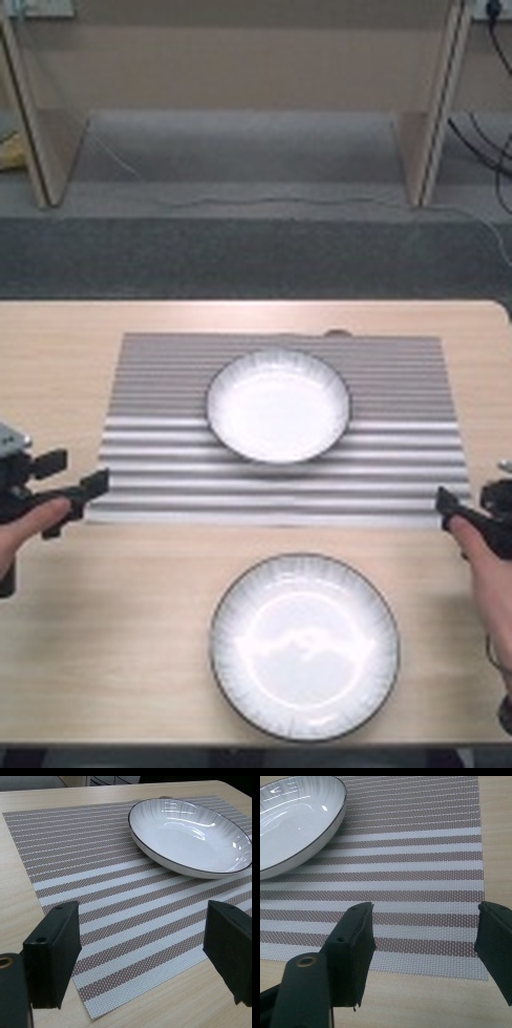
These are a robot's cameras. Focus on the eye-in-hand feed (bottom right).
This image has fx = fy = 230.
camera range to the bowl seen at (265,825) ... 0.317 m
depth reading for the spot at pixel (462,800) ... 0.253 m
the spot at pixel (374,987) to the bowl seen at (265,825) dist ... 0.271 m
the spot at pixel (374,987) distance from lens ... 0.160 m
